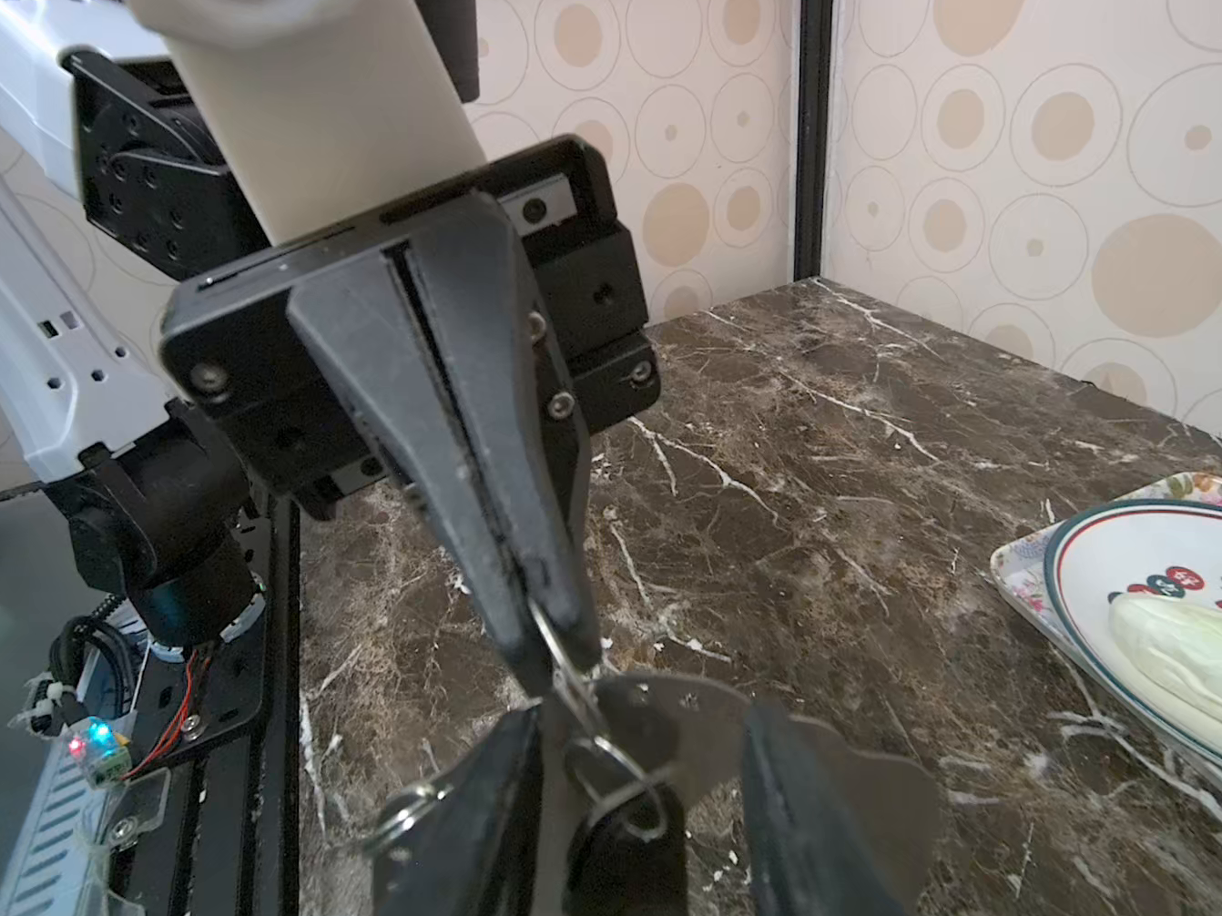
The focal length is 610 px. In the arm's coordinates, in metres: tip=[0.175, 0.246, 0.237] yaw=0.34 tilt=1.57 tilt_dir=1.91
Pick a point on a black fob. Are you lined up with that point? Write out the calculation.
Black fob: pixel (622, 861)
Spot straight below the gripper: (642, 739)
Offset right in the picture ≈ -0.004 m
Offset up in the picture ≈ -0.011 m
Picture right, in the arm's axes = (cos(yaw), sin(yaw)) = (cos(0.34), sin(0.34)) = (0.943, 0.333)
Picture up, in the arm's axes = (-sin(yaw), cos(yaw)) = (-0.333, 0.943)
Move = offset right × picture right + offset up × picture up = -0.004 × (0.943, 0.333) + (-0.011) × (-0.333, 0.943) = (0.000, -0.012) m
Target = tip + move = (0.175, 0.246) + (0.000, -0.012) = (0.175, 0.234) m
Distance to move = √(0.000² + (-0.012)²) = 0.012 m
Lined up (within 0.02 m)? 0.012 < 0.02, so yes
